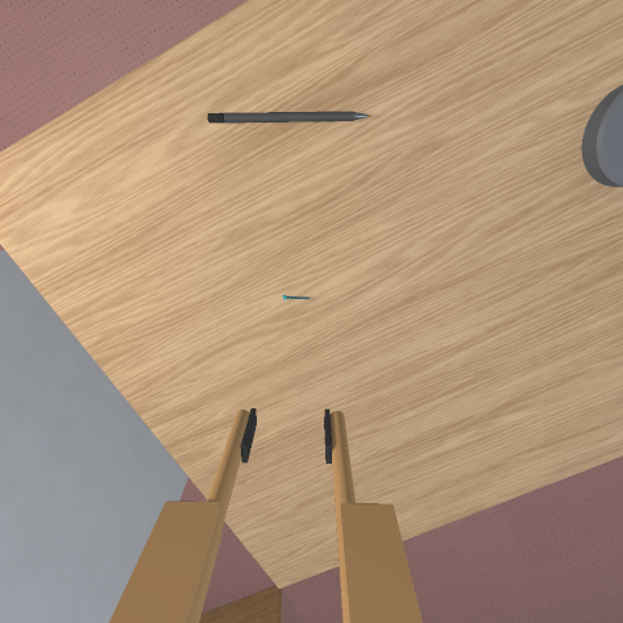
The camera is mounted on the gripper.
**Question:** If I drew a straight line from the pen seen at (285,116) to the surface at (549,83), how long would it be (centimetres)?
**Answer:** It's about 23.4 cm.

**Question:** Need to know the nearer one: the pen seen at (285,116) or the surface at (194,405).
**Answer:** Should be the pen seen at (285,116).

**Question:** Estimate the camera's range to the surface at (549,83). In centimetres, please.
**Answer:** Somewhere near 31.2 cm.

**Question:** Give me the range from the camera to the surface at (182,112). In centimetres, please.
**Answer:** I'd say 30.8 cm.

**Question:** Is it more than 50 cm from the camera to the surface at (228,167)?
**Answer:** no

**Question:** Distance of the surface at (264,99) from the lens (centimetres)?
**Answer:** I'd estimate 30.7 cm.

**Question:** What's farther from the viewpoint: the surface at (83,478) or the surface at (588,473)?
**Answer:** The surface at (588,473) is further.

